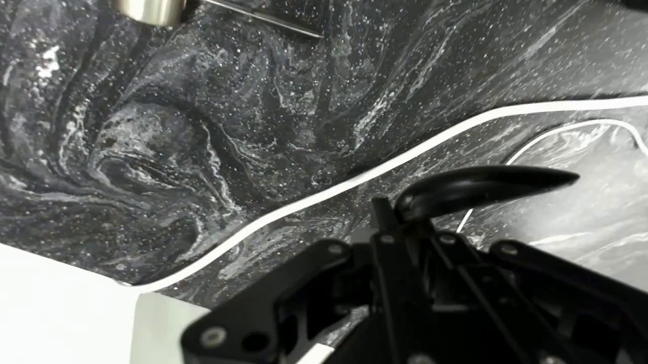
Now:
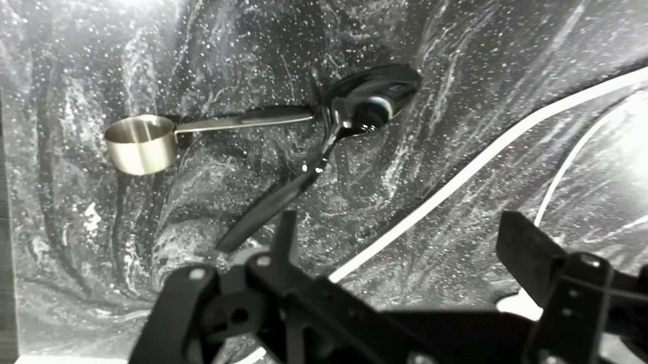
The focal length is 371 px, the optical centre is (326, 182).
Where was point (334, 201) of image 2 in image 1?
[304, 134]
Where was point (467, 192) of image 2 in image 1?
[420, 167]
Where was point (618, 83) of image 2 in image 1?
[564, 106]
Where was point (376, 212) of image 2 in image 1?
[338, 159]
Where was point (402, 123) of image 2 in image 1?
[389, 77]
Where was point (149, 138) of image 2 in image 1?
out of view
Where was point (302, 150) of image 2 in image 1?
[293, 69]
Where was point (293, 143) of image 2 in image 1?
[287, 59]
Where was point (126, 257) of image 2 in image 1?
[70, 123]
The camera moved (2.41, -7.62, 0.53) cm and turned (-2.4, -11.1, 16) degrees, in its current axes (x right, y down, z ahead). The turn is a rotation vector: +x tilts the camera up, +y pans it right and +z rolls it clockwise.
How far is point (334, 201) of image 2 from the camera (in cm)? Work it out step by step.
Match in image 1: (304, 134)
Lens distortion: small
With the camera's turn undone = (304, 134) rotated by (2.4, 11.1, -16) degrees = (361, 116)
Shift in y = 116 - 201 = -85 px
Pixels from centre = 116 - 182 = -66 px
Depth = (focal length × move down - pixels from centre × move ahead) / shift = (371 × (-7.62) - (-66) × 0.53) / (-85) = (-2827.02 - (-34.98)) / (-85) = -2792.04 / (-85) = 32.8 cm
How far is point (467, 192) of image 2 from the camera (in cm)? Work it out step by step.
Match in image 1: (420, 167)
Lens distortion: small
With the camera's turn undone = (420, 167) rotated by (2.4, 11.1, -16) degrees = (490, 112)
Shift in y = 112 - 192 = -80 px
Pixels from centre = 112 - 182 = -70 px
Depth = (focal length × move down - pixels from centre × move ahead) / shift = (371 × (-7.62) - (-70) × 0.53) / (-80) = (-2827.02 - (-37.1)) / (-80) = -2789.92 / (-80) = 34.9 cm
